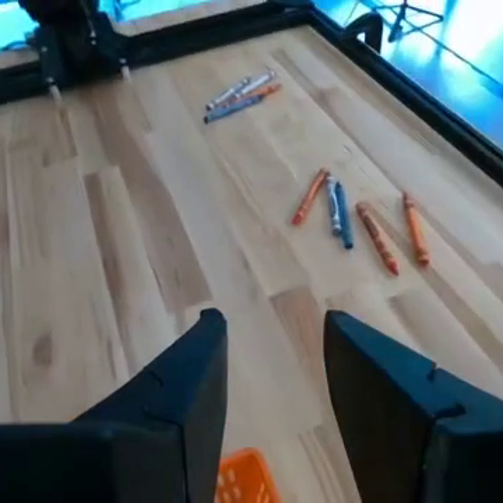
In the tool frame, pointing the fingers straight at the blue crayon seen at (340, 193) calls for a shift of 9.3 centimetres right and 5.4 centimetres down.
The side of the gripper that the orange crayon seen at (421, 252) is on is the right.
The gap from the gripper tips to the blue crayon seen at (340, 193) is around 38.1 centimetres.
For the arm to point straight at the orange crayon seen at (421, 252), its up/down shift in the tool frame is 9.1 centimetres down.
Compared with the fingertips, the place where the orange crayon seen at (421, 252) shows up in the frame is higher.
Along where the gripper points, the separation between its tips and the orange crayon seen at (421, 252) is 29.2 centimetres.
